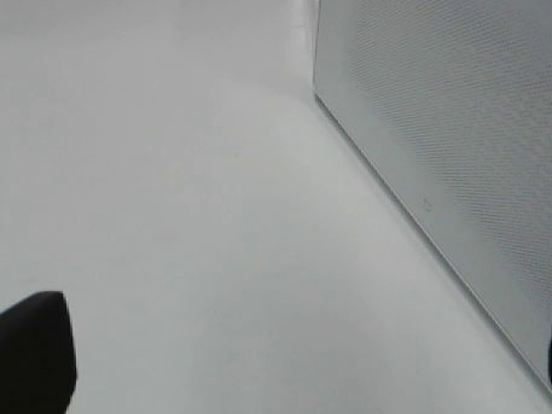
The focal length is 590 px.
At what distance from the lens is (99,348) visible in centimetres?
38.4

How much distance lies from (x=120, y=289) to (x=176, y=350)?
0.205ft

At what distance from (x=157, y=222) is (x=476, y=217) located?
0.227 meters

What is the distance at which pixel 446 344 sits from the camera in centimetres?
38.1

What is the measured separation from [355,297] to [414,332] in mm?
45

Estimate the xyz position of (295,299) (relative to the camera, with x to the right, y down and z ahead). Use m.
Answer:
(0.013, 0.062, 0.403)

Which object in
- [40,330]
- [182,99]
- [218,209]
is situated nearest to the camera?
[40,330]

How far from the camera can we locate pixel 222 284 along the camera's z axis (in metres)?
0.413

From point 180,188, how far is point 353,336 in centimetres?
17.8

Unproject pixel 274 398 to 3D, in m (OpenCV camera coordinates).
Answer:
(0.000, 0.113, 0.361)

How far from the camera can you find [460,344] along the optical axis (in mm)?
381

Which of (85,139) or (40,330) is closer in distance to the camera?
(40,330)

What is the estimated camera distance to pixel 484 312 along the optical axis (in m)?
0.396

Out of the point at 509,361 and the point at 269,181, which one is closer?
the point at 509,361

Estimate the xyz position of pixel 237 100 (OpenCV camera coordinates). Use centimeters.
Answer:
(-3.5, -9.6, 53.6)

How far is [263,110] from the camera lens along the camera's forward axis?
0.528 meters

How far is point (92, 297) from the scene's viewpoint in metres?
0.408

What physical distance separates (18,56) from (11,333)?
54.0 cm

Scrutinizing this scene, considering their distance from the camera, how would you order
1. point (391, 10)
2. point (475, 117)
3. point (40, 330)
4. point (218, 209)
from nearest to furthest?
point (40, 330)
point (475, 117)
point (391, 10)
point (218, 209)

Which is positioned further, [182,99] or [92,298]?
[182,99]

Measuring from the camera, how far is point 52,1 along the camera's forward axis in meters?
0.639

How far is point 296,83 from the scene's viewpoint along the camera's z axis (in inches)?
21.68

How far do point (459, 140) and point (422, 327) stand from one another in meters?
0.125
